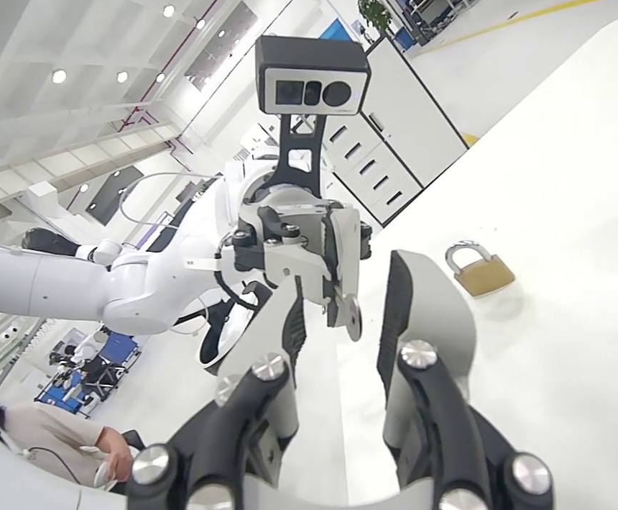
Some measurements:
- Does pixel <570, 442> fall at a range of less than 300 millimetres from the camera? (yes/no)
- yes
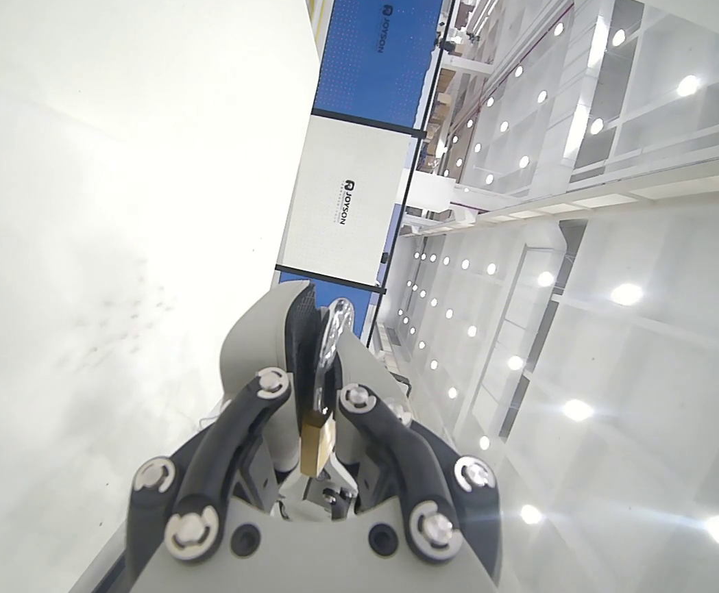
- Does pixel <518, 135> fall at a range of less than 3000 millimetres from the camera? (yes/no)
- no
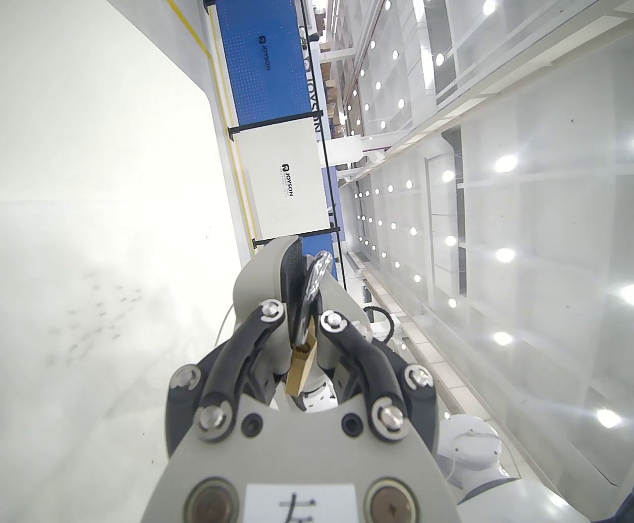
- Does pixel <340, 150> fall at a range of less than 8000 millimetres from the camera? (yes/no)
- yes
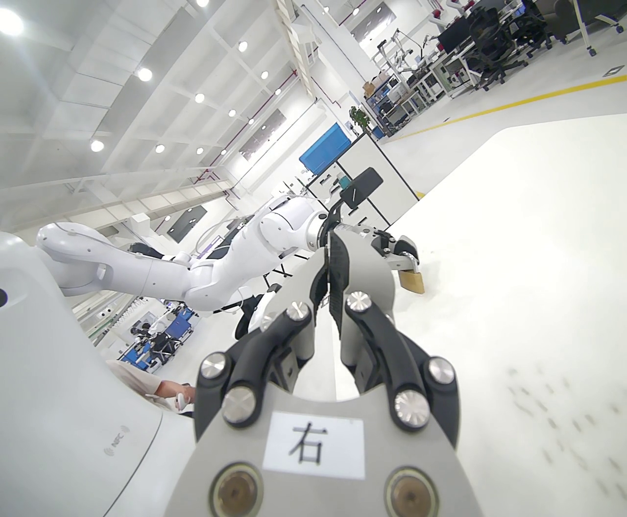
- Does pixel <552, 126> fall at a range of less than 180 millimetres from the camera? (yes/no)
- no
